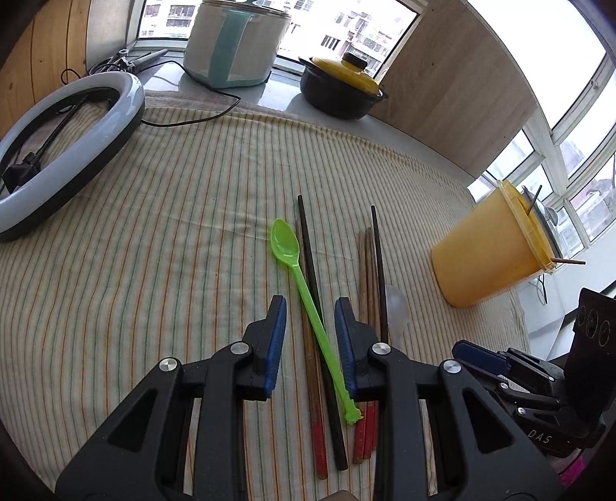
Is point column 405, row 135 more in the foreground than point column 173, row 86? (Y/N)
N

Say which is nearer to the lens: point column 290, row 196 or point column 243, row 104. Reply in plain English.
Point column 290, row 196 is nearer.

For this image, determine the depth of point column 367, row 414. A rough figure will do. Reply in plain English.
Looks like 14 centimeters.

